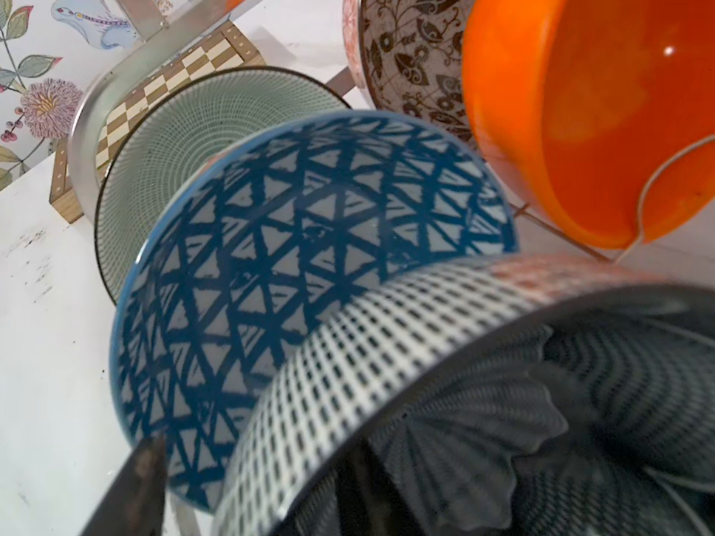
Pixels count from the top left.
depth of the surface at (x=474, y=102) approx. 155 mm
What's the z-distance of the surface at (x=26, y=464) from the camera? approx. 282 mm
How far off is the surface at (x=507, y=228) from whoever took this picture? approx. 152 mm
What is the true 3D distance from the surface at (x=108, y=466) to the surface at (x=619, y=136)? approx. 274 mm
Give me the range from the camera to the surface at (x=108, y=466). approx. 261 mm
